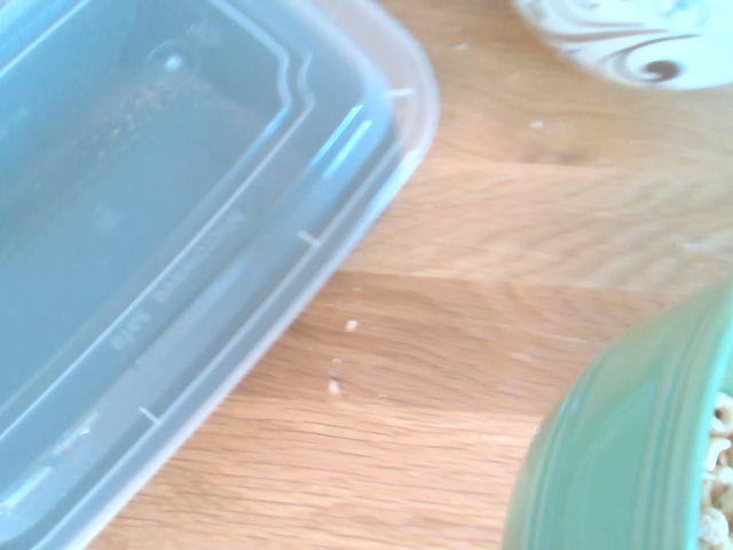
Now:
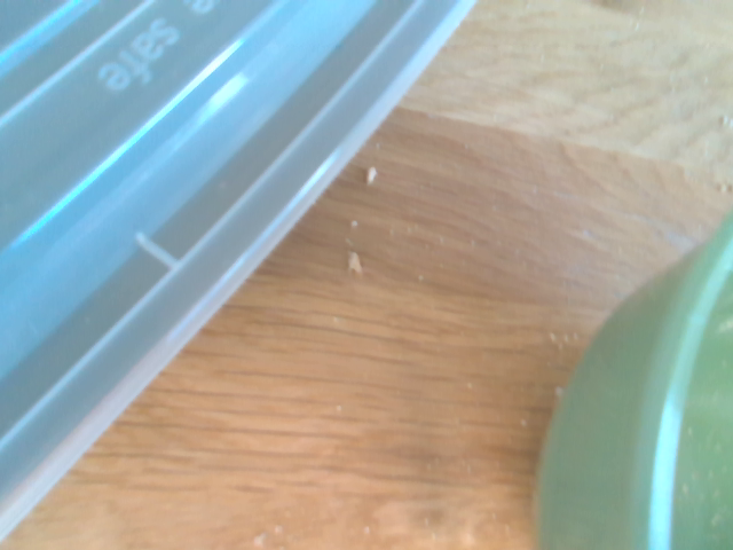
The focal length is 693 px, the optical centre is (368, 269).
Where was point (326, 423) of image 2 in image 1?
[308, 497]
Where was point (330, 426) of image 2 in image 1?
[310, 499]
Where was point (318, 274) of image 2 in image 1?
[308, 395]
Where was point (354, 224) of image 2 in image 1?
[335, 360]
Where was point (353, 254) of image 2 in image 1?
[332, 381]
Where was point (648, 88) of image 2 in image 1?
[601, 228]
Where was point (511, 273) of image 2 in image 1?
[456, 389]
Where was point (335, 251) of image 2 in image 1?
[320, 379]
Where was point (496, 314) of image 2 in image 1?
[441, 421]
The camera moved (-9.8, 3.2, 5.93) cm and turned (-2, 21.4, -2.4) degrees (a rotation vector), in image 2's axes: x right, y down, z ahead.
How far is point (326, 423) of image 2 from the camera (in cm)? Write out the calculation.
Same point in image 1: (308, 497)
Lens distortion: small
Without the rotation = (308, 497) rotated by (2, -21.4, 2.4) degrees = (17, 486)
Parallax in x = 17 − 326 = -309 px
Pixels from centre = 17 − 368 = -351 px
Depth = (focal length × move right − pixels from centre × move ahead) ÷ parallax = (693 × (-9.8) − (-351) × 5.93) ÷ (-309) = (-6791.4 − (-2081.43)) ÷ (-309) = -4709.97 ÷ (-309) = 15.2 cm
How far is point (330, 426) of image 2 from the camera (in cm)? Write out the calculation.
Same point in image 1: (310, 499)
Lens distortion: small
Without the rotation = (310, 499) rotated by (2, -21.4, 2.4) degrees = (19, 488)
Parallax in x = 19 − 330 = -311 px
Pixels from centre = 19 − 368 = -349 px
Depth = (focal length × move right − pixels from centre × move ahead) ÷ parallax = (693 × (-9.8) − (-349) × 5.93) ÷ (-311) = (-6791.4 − (-2069.57)) ÷ (-311) = -4721.83 ÷ (-311) = 15.2 cm
